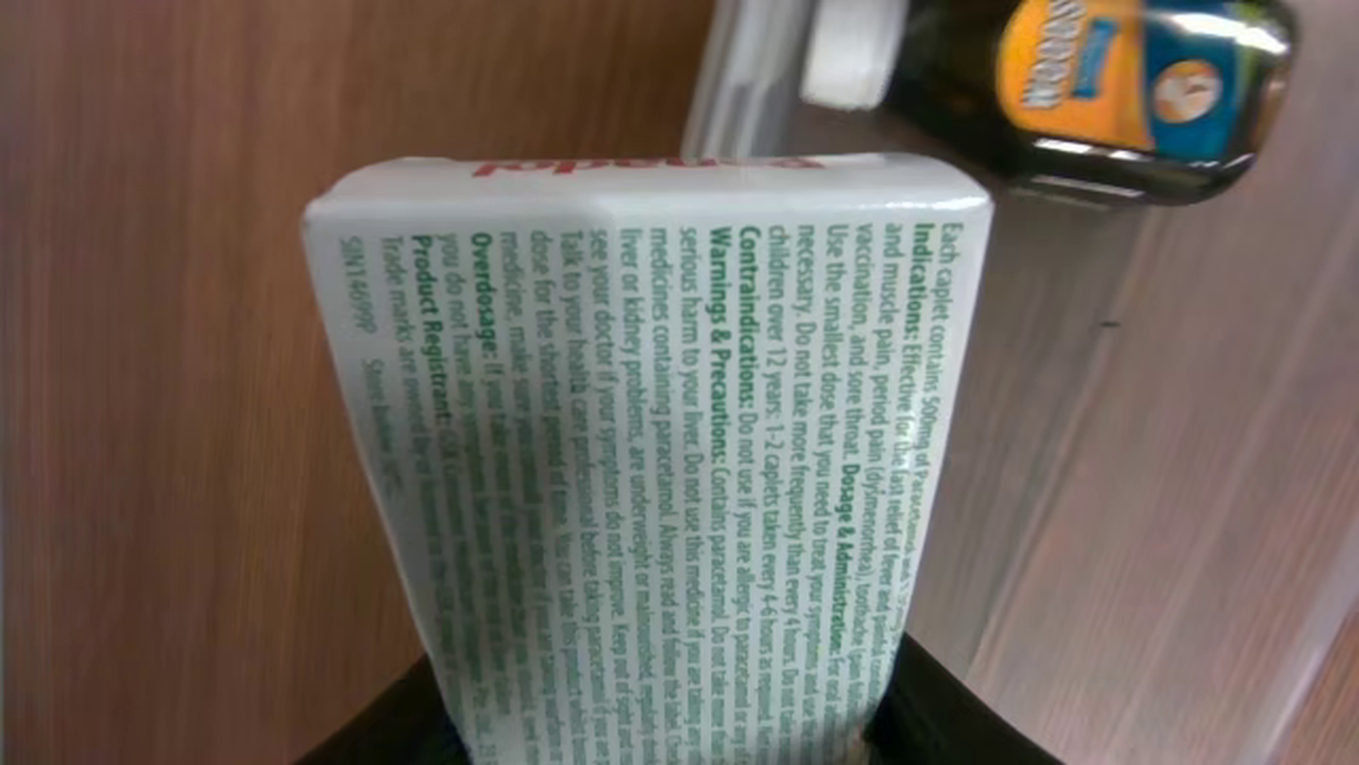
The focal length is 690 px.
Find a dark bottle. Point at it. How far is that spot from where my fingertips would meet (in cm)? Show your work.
Where the fingertips would meet: at (676, 628), depth ≈ 9.5 cm
Dark bottle: at (1107, 96), depth ≈ 16.7 cm
Ahead = object depth − fingertip depth = 16.7 − 9.5 = 7.2 cm
Right of the fingertips ≈ 10.5 cm
Down from the fingertips ≈ -10.4 cm
Distance = √(ahead² + right² + down²) = √(7.2² + 10.5² + (-10.4)²) = 16.4 cm
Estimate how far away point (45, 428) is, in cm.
29.3
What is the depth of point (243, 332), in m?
0.267
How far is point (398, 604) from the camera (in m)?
0.275
